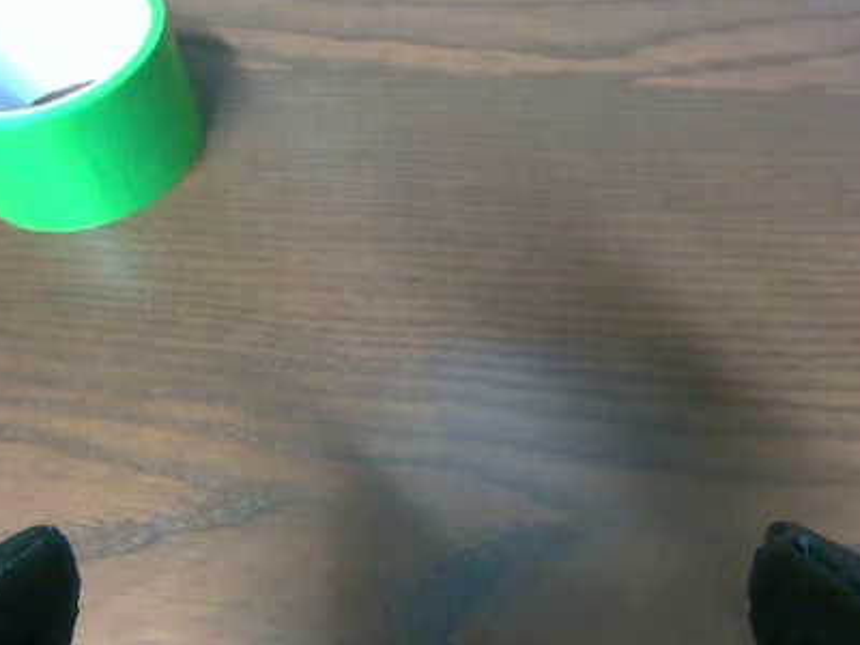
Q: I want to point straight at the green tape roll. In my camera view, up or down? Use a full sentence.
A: In my own camera frame, to point at the green tape roll I have to go up.
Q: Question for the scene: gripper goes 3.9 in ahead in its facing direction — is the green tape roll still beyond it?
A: yes
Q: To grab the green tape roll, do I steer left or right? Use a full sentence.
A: For alignment with the green tape roll, the direction of travel is left.
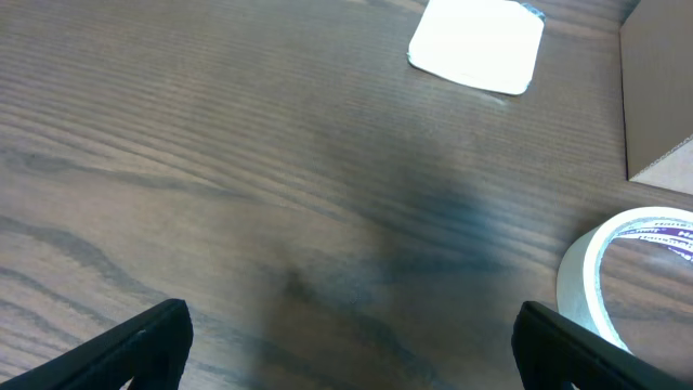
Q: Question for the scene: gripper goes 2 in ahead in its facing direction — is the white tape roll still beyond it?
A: yes
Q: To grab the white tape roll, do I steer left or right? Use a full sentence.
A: For alignment with the white tape roll, the direction of travel is right.
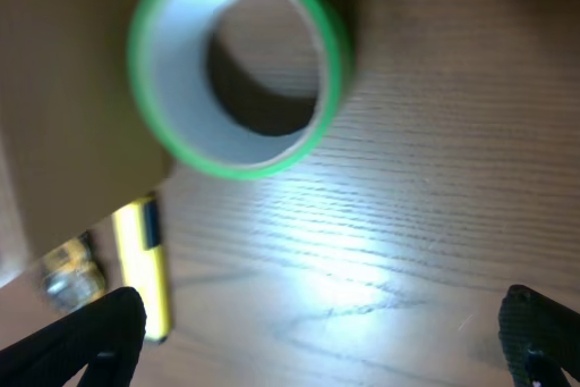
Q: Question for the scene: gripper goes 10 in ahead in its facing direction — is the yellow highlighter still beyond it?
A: no
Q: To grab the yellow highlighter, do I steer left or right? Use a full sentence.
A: For alignment with the yellow highlighter, the direction of travel is left.
